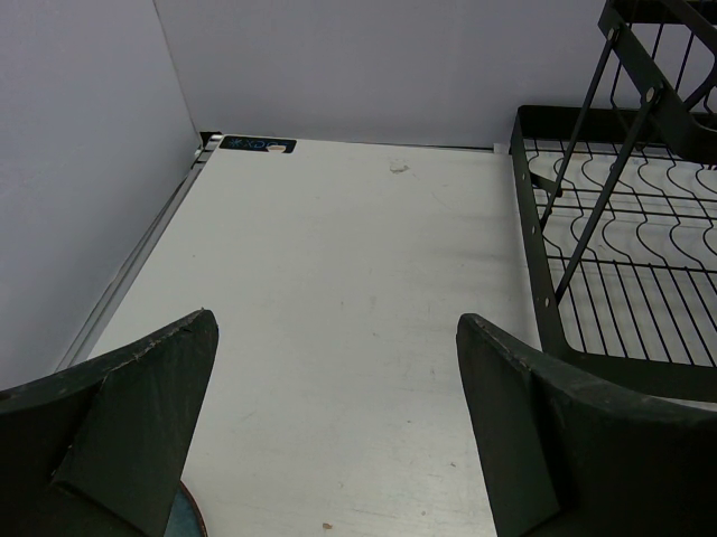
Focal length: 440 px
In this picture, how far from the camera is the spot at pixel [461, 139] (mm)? 648 mm, roughly.
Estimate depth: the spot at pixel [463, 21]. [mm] About 532 mm.
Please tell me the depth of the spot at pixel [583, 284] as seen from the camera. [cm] It's 44 cm away.
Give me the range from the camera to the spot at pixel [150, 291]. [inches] Close to 18 in.
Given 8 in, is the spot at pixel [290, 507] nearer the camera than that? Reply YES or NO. NO
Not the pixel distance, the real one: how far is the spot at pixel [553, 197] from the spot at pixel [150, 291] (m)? It's about 0.42 m.
